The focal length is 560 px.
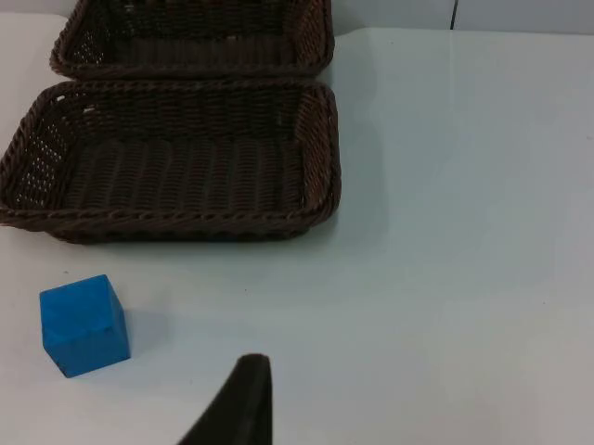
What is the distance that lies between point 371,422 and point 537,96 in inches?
16.91

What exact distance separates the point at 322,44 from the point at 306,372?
1.155ft

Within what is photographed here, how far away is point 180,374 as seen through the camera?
43.0cm

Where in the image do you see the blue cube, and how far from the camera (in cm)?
(83, 324), 40.6 cm

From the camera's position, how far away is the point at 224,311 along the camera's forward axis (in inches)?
18.34

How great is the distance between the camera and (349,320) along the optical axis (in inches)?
17.92

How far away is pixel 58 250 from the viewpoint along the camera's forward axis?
51.6cm

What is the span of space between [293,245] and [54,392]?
0.738 ft

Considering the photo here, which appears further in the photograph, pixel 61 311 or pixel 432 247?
pixel 432 247

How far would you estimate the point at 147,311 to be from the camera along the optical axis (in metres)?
0.47

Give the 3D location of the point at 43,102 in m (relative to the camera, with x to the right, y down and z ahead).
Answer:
(-0.248, -0.135, 0.561)

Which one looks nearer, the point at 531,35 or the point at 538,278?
the point at 538,278

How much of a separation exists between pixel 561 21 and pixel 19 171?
0.64m

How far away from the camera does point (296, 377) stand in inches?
16.72

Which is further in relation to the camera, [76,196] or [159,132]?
[159,132]

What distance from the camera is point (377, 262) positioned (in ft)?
1.61

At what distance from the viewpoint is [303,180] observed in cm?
54.3

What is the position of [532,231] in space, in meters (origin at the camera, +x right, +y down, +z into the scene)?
(0.211, -0.007, 0.508)
